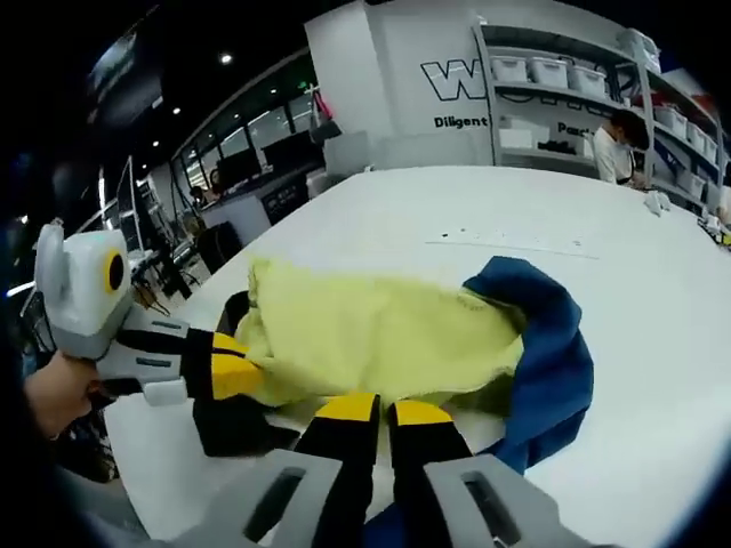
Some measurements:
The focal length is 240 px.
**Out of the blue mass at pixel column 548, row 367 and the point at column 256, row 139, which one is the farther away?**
That's the point at column 256, row 139.

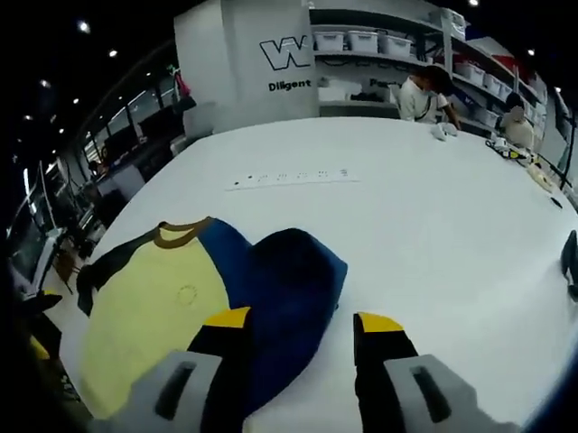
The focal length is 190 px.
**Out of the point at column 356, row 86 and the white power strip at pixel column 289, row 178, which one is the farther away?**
That's the point at column 356, row 86.

